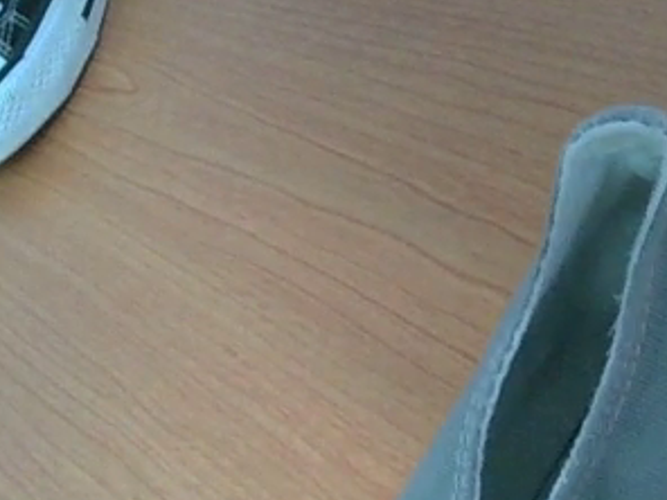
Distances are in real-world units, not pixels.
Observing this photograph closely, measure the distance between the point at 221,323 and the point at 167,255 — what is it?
45mm

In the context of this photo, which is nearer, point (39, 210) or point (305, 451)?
point (305, 451)

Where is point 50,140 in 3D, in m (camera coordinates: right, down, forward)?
(-0.123, -0.047, 0.407)

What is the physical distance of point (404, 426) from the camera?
0.768 feet

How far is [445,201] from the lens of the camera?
258 mm

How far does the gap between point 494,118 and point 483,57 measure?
0.079ft

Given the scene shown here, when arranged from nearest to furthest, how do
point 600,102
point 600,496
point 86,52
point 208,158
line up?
point 600,496
point 600,102
point 208,158
point 86,52

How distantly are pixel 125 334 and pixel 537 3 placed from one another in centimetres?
17.9

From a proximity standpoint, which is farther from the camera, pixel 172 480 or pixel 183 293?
pixel 183 293

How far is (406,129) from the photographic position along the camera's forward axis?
0.918ft

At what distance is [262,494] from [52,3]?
0.829 feet

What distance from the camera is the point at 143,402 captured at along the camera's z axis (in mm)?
300

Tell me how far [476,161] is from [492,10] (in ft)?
0.18

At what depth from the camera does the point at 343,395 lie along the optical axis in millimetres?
251

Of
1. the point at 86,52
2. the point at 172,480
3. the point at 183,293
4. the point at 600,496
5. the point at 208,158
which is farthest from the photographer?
the point at 86,52

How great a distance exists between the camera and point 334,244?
27.7cm

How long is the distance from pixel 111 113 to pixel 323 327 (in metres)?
0.17

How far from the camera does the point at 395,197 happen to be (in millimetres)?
270

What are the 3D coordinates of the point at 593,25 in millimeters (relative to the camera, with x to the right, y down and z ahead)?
(75, -65, 252)

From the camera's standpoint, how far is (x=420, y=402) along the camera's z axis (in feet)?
0.77

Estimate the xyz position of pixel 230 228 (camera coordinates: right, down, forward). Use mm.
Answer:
(-34, -7, 310)

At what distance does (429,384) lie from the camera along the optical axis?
0.23 metres

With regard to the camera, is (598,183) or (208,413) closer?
(598,183)
